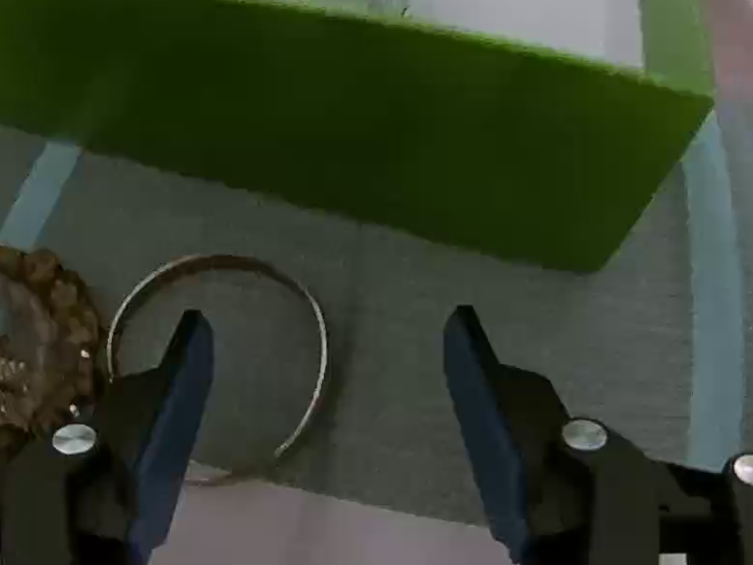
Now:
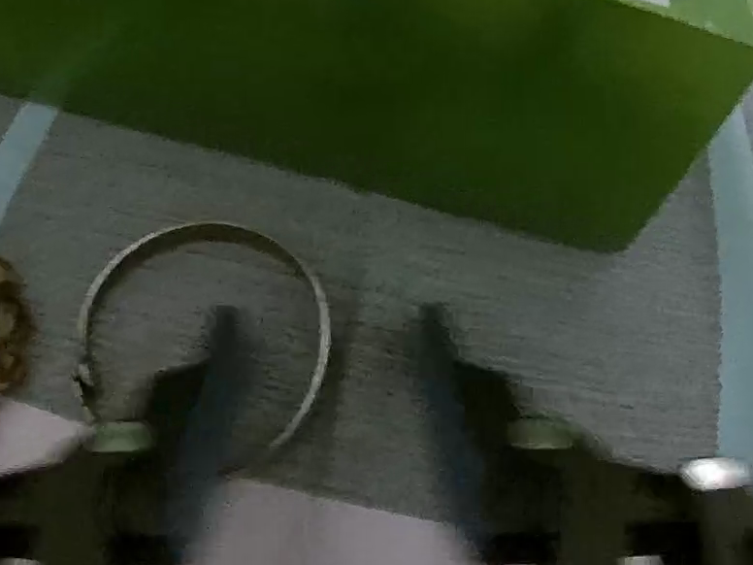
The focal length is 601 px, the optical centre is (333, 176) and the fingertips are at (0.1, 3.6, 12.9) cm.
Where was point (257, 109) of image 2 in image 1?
[262, 152]
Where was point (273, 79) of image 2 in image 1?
[275, 128]
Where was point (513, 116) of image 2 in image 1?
[490, 159]
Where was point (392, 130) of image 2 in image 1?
[384, 172]
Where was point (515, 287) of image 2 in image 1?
[499, 308]
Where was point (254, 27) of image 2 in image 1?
[257, 85]
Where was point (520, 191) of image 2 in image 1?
[501, 223]
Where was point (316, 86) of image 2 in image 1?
[314, 135]
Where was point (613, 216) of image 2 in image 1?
[587, 244]
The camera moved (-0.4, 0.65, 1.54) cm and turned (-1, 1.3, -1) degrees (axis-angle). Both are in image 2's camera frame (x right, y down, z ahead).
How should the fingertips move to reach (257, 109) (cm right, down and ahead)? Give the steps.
In image 1: (262, 152)
Lens distortion: small
Corrected for the turn = (262, 152) rotated by (1, -1.3, 1) degrees = (249, 140)
Disparity in y = 140 - 109 = 31 px
Pixels from centre = 140 - 176 = -36 px
Depth = (focal length * move down - pixels from centre * move ahead) / disparity = (601 * 0.65 - (-36) * 1.54) / 31 = (390.65 - (-55.44)) / 31 = 446.09 / 31 = 14.4 cm
Right of the camera = (x - centre x) * depth / focal length = (257 - 333) * 14.4 / 601 = -1.8 cm
Down from the camera = (y - centre y) * depth / focal length = (109 - 176) * 14.4 / 601 = -1.6 cm
From the fingertips = (right, down, depth) - fingertips = (-1.8, -1.6, 14.4) - (0.1, 3.6, 12.9) = (-1.9, -5.2, 1.5) cm
Is that point where the fingertips would close? no
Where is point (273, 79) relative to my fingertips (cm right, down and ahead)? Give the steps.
In image 1: (275, 128)
Lens distortion: small
Corrected for the turn = (275, 128) rotated by (1, -1.3, 1) degrees = (262, 116)
Disparity in y = 116 - 79 = 37 px
Pixels from centre = 116 - 176 = -60 px
Depth = (focal length * move down - pixels from centre * move ahead) / disparity = (601 * 0.65 - (-60) * 1.54) / 37 = (390.65 - (-92.4)) / 37 = 483.05 / 37 = 13.1 cm
Right of the camera = (x - centre x) * depth / focal length = (273 - 333) * 13.1 / 601 = -1.3 cm
Down from the camera = (y - centre y) * depth / focal length = (79 - 176) * 13.1 / 601 = -2.1 cm
From the fingertips = (right, down, depth) - fingertips = (-1.3, -2.1, 13.1) - (0.1, 3.6, 12.9) = (-1.4, -5.7, 0.2) cm
Is that point where the fingertips would close? no
